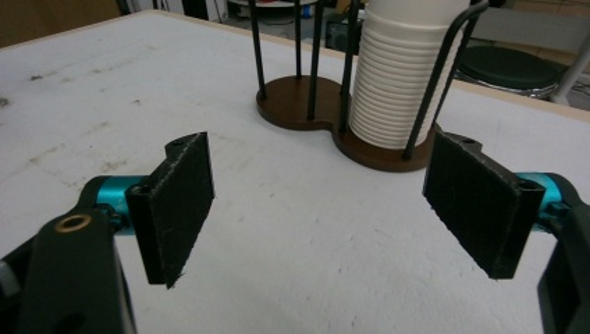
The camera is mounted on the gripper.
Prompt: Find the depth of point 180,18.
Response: Roughly 59.6 cm.

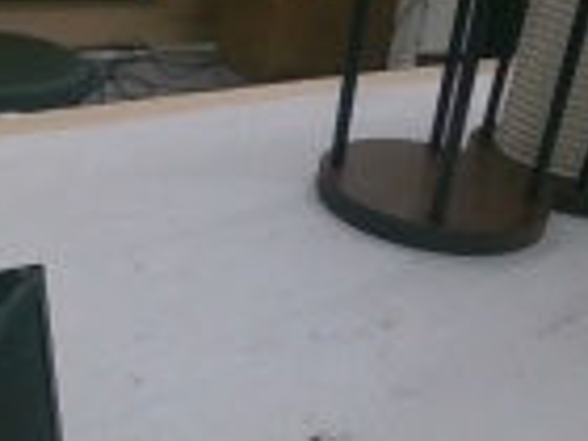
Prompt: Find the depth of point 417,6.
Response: Roughly 266.7 cm.

